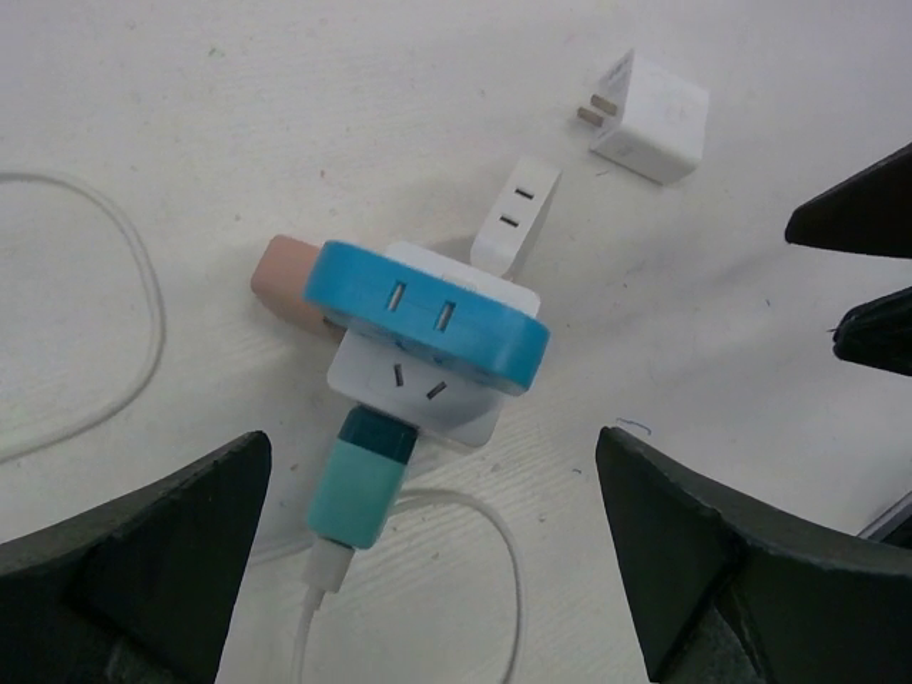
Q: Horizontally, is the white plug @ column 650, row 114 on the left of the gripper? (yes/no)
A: no
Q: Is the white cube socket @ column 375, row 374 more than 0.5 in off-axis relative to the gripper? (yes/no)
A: yes
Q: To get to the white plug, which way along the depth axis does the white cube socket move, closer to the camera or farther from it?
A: farther
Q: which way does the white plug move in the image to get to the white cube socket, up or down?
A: down
